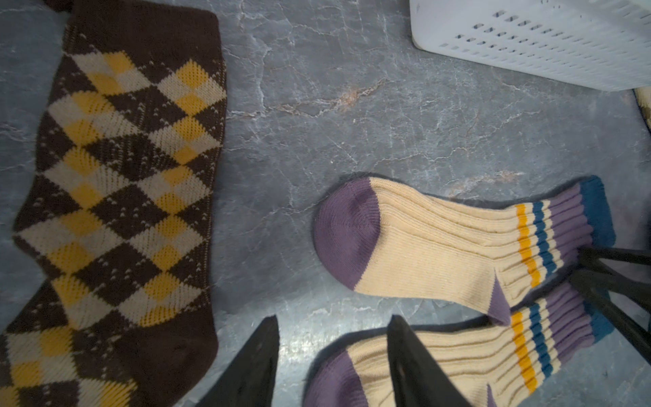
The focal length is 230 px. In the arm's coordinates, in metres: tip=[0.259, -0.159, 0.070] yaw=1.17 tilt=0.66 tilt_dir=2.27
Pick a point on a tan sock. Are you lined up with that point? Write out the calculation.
Tan sock: pixel (396, 243)
Spot straight below the gripper: (299, 293)
Offset right in the image ≈ 0.066 m
Offset up in the image ≈ 0.029 m
Image right, in the arm's axes = (cos(yaw), sin(yaw)) = (cos(1.17), sin(1.17)) = (0.390, 0.921)
Image up, in the arm's axes = (-sin(yaw), cos(yaw)) = (-0.921, 0.390)
Move = offset right * image right + offset up * image up = 0.066 * (0.390, 0.921) + 0.029 * (-0.921, 0.390) = (-0.001, 0.072) m
New position = tip + move = (0.259, -0.159) + (-0.001, 0.072) = (0.258, -0.087) m
Length of the move = sqrt((-0.001)^2 + 0.072^2) = 0.072 m
Lined up (within 0.02 m)? 0.072 >= 0.02, so no
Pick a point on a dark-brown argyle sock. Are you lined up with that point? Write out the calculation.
Dark-brown argyle sock: pixel (112, 340)
Spot straight below the gripper: (299, 293)
Offset right in the image ≈ -0.095 m
Offset up in the image ≈ -0.012 m
Image right, in the arm's axes = (cos(yaw), sin(yaw)) = (cos(1.17), sin(1.17)) = (0.390, 0.921)
Image up, in the arm's axes = (-sin(yaw), cos(yaw)) = (-0.921, 0.390)
Move = offset right * image right + offset up * image up = -0.095 * (0.390, 0.921) + (-0.012) * (-0.921, 0.390) = (-0.026, -0.092) m
New position = tip + move = (0.259, -0.159) + (-0.026, -0.092) = (0.233, -0.251) m
Length of the move = sqrt((-0.026)^2 + (-0.092)^2) = 0.096 m
Lined up (within 0.02 m)? 0.096 >= 0.02, so no
